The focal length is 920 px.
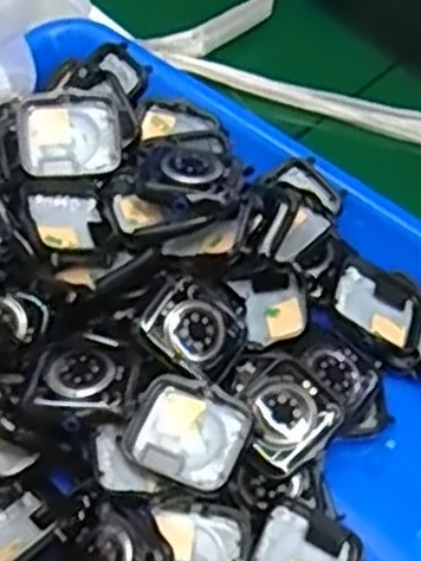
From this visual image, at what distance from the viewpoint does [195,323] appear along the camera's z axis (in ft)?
1.191

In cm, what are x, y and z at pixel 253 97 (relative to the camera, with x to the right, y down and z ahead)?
(2.3, -9.6, 48.1)

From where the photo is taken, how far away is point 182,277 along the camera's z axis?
365 mm

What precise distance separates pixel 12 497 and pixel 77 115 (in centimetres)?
16.3

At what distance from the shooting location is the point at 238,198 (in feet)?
1.236

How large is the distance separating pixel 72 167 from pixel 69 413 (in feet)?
0.378

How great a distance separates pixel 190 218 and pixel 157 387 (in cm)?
7.0

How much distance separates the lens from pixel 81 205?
39.6 centimetres

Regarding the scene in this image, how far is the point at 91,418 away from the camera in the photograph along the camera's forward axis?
1.109 ft

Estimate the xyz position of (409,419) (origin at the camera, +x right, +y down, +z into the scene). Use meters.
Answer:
(0.083, 0.058, 0.380)

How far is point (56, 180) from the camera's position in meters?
0.393

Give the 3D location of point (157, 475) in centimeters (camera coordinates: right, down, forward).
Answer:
(-1.9, 7.1, 33.8)

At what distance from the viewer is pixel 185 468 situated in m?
0.336

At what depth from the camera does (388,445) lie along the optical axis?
375 millimetres

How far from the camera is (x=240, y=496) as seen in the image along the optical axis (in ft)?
1.123

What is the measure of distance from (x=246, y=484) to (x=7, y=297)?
12.6cm

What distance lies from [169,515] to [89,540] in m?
0.031

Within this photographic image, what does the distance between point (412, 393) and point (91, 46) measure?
9.12 inches
